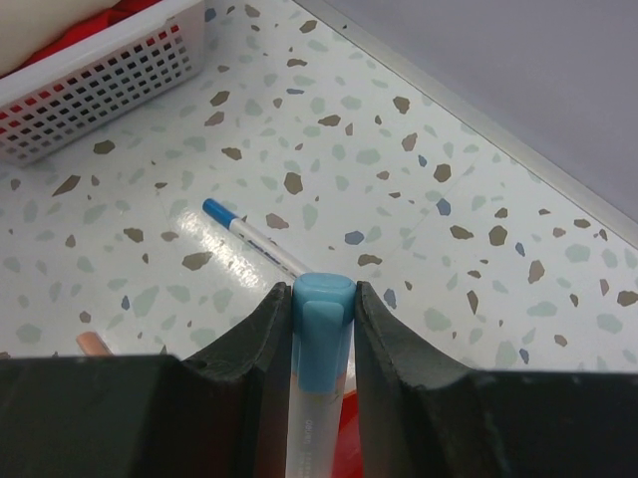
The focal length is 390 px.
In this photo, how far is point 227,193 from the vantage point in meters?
0.34

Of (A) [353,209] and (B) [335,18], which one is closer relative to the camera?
(A) [353,209]

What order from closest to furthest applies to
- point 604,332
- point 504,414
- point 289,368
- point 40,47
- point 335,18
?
1. point 504,414
2. point 289,368
3. point 40,47
4. point 604,332
5. point 335,18

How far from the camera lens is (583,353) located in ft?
0.97

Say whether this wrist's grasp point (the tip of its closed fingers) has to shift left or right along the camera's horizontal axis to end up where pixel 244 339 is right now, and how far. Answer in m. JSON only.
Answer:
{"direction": "left", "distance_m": 0.018}

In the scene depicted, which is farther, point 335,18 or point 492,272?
point 335,18

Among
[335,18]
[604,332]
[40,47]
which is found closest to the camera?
[40,47]

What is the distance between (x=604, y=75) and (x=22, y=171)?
47.8cm

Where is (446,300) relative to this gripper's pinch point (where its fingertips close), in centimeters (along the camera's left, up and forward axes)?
(-9.5, -2.5, 15.9)

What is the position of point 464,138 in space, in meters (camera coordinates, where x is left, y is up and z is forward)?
(-0.124, 0.096, 0.353)

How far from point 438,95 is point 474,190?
107 millimetres

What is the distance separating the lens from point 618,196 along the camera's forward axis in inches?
13.61

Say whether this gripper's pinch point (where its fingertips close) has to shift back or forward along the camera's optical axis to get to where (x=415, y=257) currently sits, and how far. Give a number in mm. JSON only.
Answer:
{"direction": "forward", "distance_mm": 169}

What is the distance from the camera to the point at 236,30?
0.39 meters

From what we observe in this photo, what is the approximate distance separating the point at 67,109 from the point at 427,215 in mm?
299

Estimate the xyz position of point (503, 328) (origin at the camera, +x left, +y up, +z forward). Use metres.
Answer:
(-0.137, -0.064, 0.302)

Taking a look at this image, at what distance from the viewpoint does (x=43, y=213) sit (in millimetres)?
327

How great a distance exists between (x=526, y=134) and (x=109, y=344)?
402 mm

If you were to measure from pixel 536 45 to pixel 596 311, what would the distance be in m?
0.21

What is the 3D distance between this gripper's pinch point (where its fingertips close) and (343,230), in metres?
0.18

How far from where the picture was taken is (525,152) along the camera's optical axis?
364 mm

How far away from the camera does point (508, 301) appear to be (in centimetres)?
30.8

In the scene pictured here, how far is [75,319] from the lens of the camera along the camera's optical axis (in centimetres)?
30.1

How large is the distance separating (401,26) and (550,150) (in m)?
0.19

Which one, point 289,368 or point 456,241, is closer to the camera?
point 289,368

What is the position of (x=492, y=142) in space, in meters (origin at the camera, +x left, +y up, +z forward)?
(-0.153, 0.094, 0.360)

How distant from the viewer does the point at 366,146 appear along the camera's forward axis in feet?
1.15
